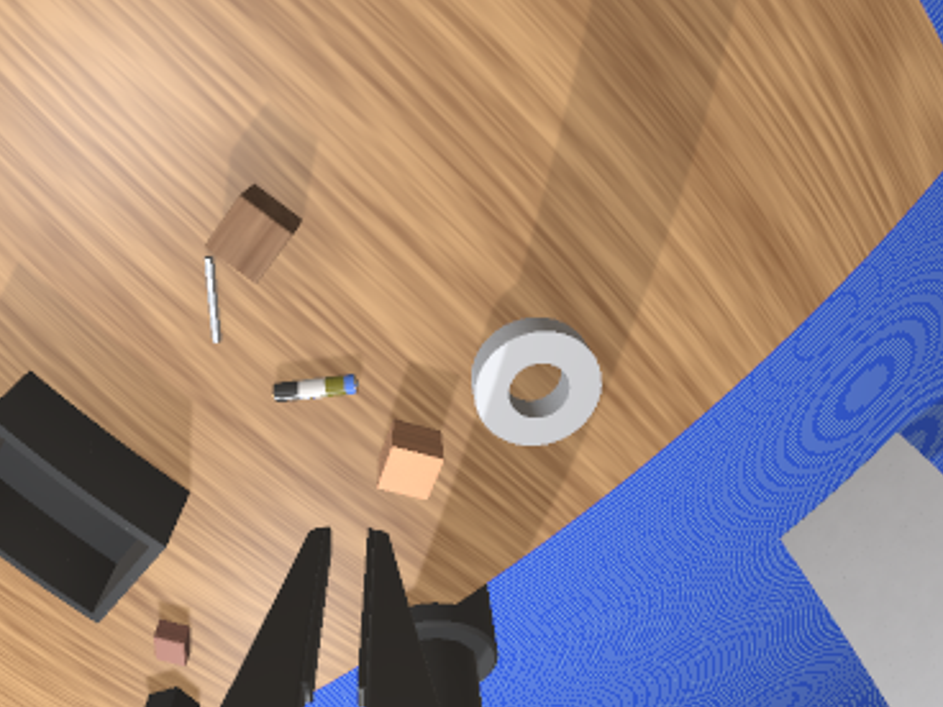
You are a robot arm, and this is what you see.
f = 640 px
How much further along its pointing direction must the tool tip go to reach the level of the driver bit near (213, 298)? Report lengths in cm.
18.9 centimetres
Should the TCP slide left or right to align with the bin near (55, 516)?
left
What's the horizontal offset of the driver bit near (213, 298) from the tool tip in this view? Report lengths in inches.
left: 3.4 inches
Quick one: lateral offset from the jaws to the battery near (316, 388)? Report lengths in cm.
left: 3.5 centimetres
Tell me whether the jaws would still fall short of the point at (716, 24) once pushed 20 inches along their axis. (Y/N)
N
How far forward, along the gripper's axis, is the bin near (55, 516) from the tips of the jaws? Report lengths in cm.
18.3 centimetres
